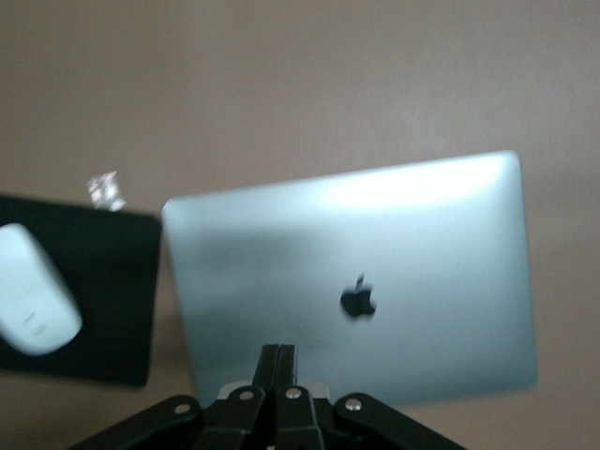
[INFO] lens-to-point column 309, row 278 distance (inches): 12.4
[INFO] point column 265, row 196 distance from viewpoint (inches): 12.2
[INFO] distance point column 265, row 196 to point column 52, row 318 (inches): 8.2
